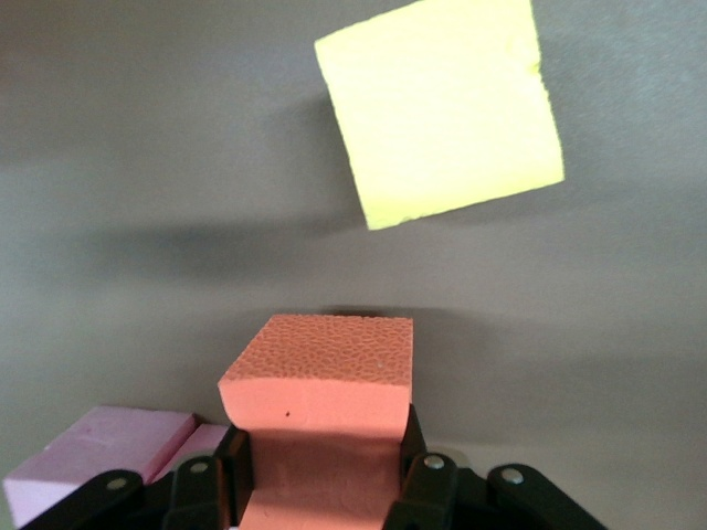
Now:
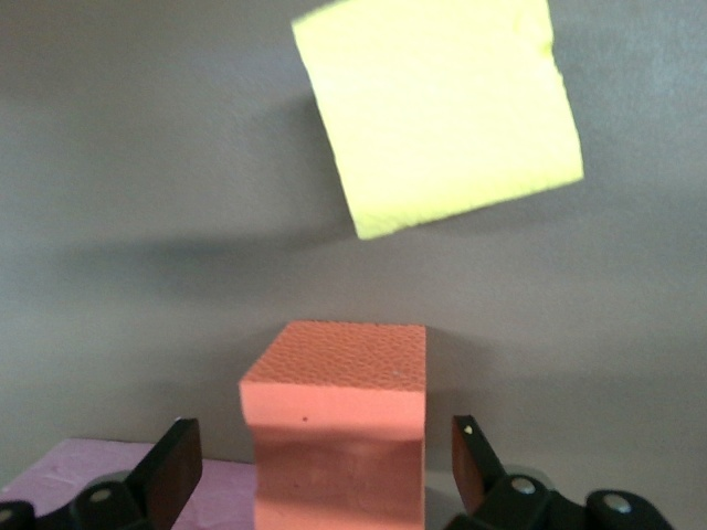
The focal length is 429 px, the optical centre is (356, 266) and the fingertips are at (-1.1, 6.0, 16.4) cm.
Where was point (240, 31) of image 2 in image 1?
[261, 35]
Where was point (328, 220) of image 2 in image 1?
[340, 210]
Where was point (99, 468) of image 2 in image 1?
[128, 432]
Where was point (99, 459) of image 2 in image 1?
[127, 424]
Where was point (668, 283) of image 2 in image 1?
[647, 272]
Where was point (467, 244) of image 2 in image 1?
[465, 235]
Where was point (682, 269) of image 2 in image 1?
[659, 260]
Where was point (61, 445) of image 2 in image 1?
[92, 411]
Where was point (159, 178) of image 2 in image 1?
[181, 169]
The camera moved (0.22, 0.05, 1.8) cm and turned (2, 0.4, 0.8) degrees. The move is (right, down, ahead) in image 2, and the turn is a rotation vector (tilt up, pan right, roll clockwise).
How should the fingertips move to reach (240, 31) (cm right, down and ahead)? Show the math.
Same point in image 1: (261, 35)
Lens distortion: small
With the camera's turn undone = (261, 35) rotated by (-2, -0.4, -0.8) degrees = (257, 55)
Parallax in y = 55 - 31 = 24 px
Pixels from centre = 55 - 266 = -211 px
Depth = (focal length × move down - pixels from centre × move ahead) / parallax = (429 × 0.05 - (-211) × 1.8) / 24 = (21.45 - (-379.8)) / 24 = 401.25 / 24 = 16.7 cm
Right of the camera = (x - centre x) × depth / focal length = (240 - 356) × 16.7 / 429 = -4.5 cm
Down from the camera = (y - centre y) × depth / focal length = (31 - 266) × 16.7 / 429 = -9.1 cm
Offset = (right, down, depth) - fingertips = (-4.5, -9.1, 16.7) - (-1.1, 6.0, 16.4) = (-3.4, -15.1, 0.3) cm
If I closed now, would that point be between the fingertips? no
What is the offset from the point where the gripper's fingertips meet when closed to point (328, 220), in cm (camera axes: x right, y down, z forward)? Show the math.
Same point in image 1: (340, 210)
Lens distortion: small
With the camera's turn undone = (340, 210) rotated by (-2, -0.4, -0.8) degrees = (336, 225)
Parallax in x = 336 - 328 = 8 px, too small to triangulate
Depth by eye ≈ 18.0 cm
Right of the camera = (x - centre x) × depth / focal length = (328 - 356) × 18.0 / 429 = -1.2 cm
Down from the camera = (y - centre y) × depth / focal length = (220 - 266) × 18.0 / 429 = -1.9 cm
Offset = (right, down, depth) - fingertips = (-1.2, -1.9, 18.0) - (-1.1, 6.0, 16.4) = (-0.1, -7.9, 1.6) cm
If I closed now, would that point be between the fingertips? no
